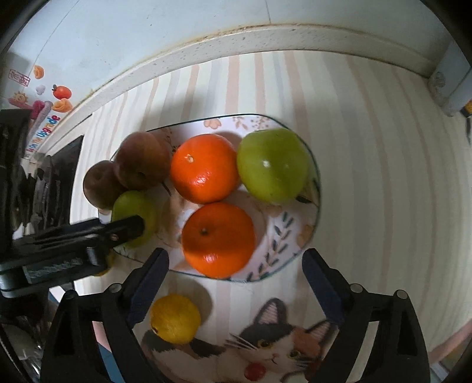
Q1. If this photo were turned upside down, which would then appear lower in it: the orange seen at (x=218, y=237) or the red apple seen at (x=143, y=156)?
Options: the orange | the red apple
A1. the red apple

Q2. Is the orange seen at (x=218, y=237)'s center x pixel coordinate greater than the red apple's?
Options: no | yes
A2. yes

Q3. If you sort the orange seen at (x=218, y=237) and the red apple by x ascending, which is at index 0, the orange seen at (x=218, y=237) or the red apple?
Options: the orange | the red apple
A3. the red apple

